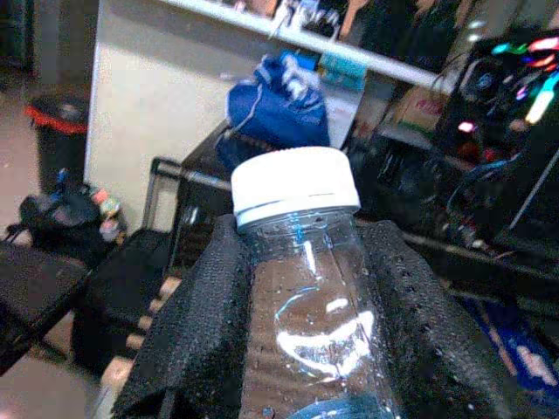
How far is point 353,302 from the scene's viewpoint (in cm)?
7.7

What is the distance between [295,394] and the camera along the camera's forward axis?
74 millimetres

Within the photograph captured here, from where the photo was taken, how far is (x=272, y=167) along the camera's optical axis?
3.20 inches

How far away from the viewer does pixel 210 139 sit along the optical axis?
0.883m

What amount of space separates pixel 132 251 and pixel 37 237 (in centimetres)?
36.6

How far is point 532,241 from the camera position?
711 millimetres

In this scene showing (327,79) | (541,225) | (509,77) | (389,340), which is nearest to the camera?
(389,340)

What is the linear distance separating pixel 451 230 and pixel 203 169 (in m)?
0.521

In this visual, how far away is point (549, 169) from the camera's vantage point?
0.634 m

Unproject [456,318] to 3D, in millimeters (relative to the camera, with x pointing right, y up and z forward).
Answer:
(33, -20, 64)

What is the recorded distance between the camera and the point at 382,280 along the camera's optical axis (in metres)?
0.079

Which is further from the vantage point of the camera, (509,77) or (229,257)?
(509,77)

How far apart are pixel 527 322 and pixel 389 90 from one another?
778mm

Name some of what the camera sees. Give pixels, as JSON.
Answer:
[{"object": "clear plastic bottle", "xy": [306, 297]}]

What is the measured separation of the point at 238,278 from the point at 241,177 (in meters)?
0.024

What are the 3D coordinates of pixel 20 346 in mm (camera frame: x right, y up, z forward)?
(-422, -229, 577)

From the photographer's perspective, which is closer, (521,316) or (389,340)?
(389,340)

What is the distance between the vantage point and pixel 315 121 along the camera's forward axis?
98.3 centimetres
